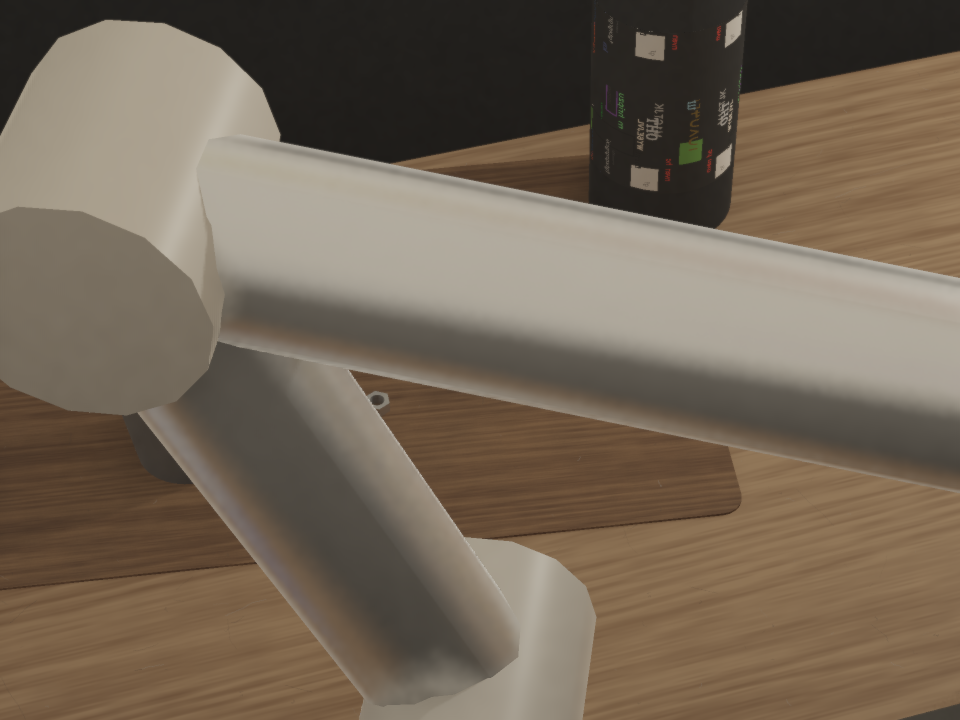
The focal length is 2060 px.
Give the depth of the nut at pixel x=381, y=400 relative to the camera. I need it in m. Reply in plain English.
Measured from the camera, the nut at pixel x=381, y=400 is 1.154 meters away.
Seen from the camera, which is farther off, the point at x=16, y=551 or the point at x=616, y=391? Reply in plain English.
Of the point at x=16, y=551 and the point at x=616, y=391, the more distant from the viewpoint is the point at x=16, y=551.
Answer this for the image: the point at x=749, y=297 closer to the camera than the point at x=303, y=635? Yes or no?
yes
